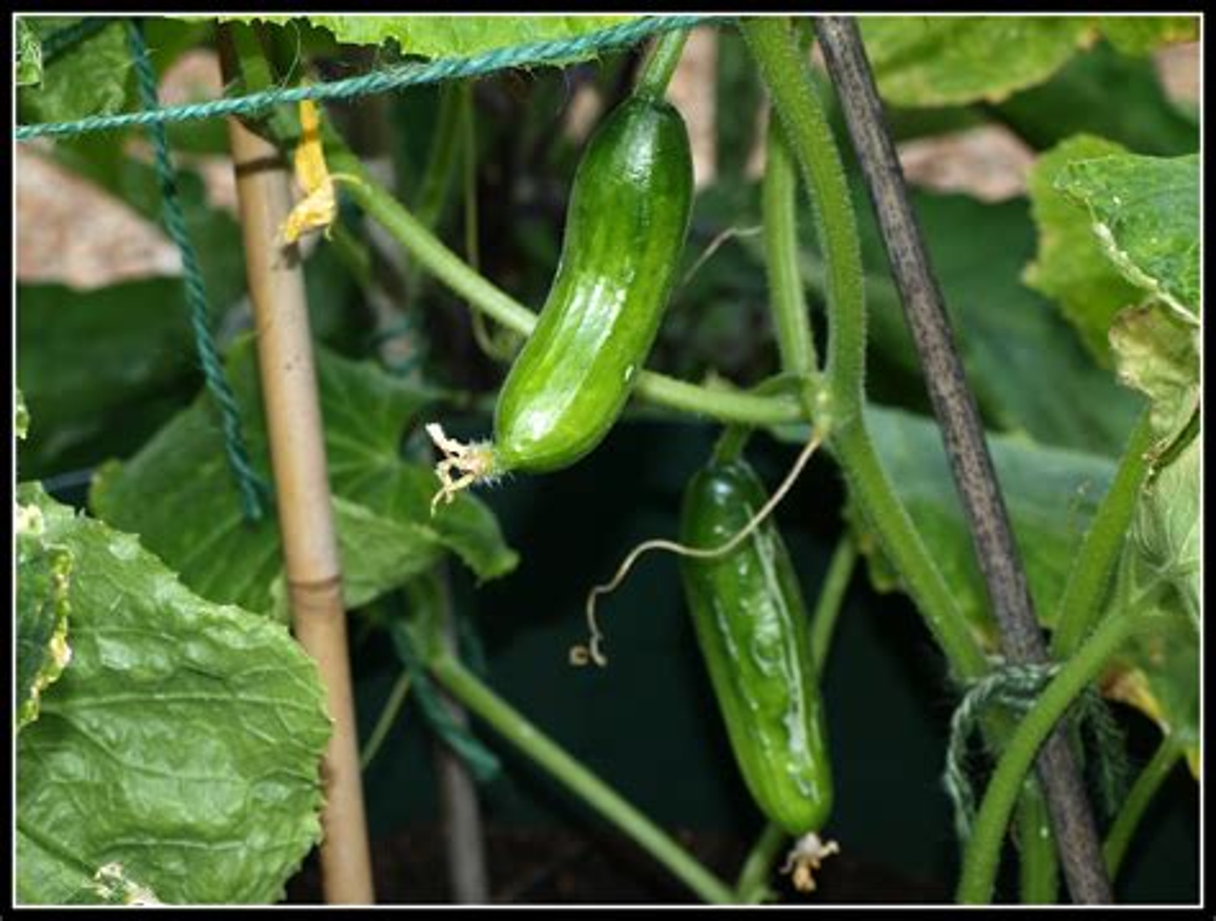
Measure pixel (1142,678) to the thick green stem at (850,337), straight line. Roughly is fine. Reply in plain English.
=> 27 centimeters or so.
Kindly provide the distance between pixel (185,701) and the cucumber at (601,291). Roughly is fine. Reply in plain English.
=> Around 19 centimeters.
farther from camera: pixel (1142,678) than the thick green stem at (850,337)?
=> Yes
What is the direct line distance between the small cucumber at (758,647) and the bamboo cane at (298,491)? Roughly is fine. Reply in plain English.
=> Straight line: 18 centimeters.
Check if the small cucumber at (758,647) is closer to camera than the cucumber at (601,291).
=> No
